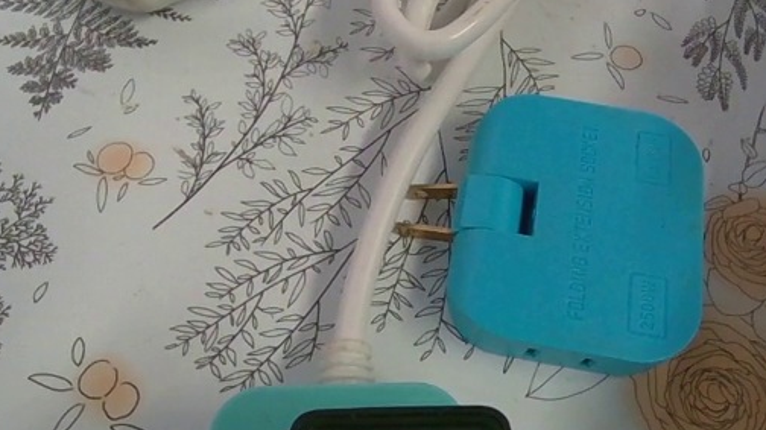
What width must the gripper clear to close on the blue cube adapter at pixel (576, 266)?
about 58 mm
